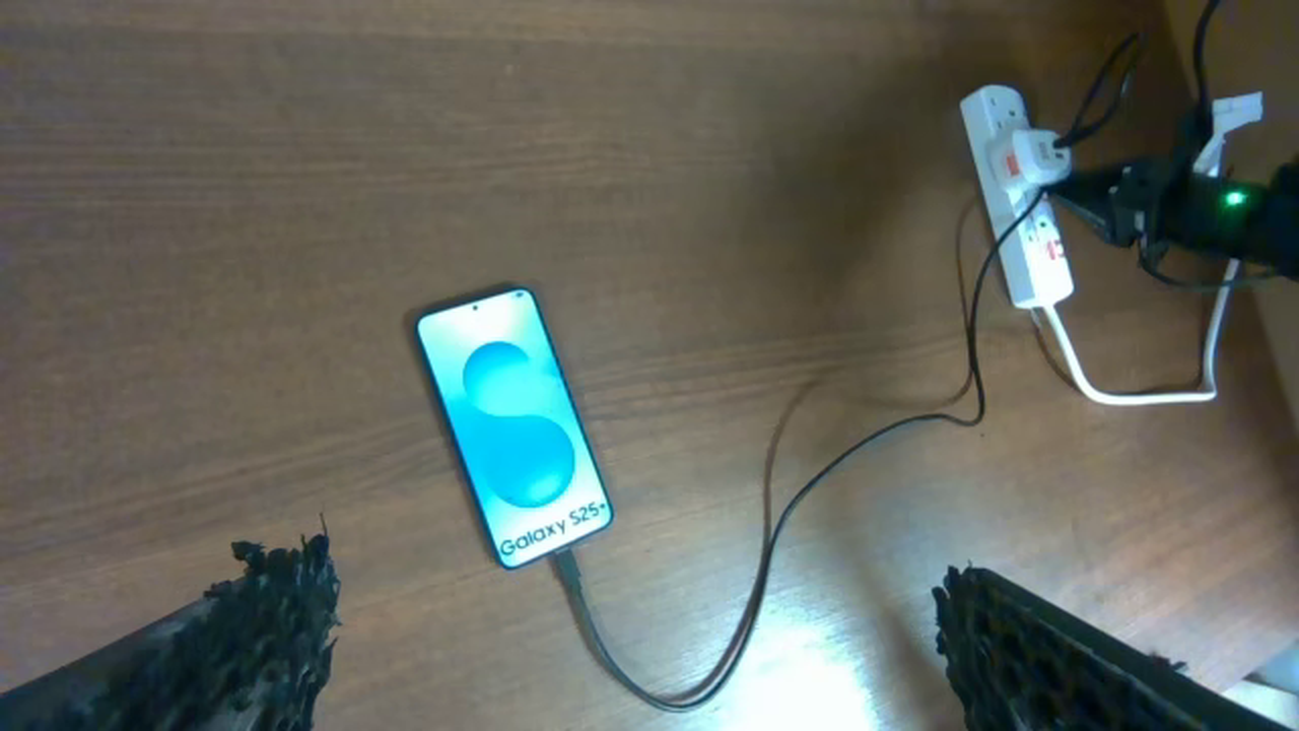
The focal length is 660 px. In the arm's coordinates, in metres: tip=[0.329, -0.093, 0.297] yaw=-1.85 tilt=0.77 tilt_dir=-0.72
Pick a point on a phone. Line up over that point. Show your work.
Phone: pixel (484, 338)
Where the gripper would land: (440, 534)
Offset right in the picture ≈ 0.016 m
Offset up in the picture ≈ 0.116 m
Picture right, in the arm's axes = (cos(yaw), sin(yaw)) = (cos(-1.85), sin(-1.85)) = (-0.276, -0.961)
Picture up, in the arm's axes = (-sin(yaw), cos(yaw)) = (0.961, -0.276)
Move = offset right * picture right + offset up * picture up = 0.016 * (-0.276, -0.961) + 0.116 * (0.961, -0.276) = (0.107, -0.047) m
Goal = tip + move = (0.329, -0.093) + (0.107, -0.047) = (0.436, -0.140) m
Distance to move = sqrt(0.107^2 + (-0.047)^2) = 0.117 m
Already lined up (within 0.02 m)? 0.117 >= 0.02, so no
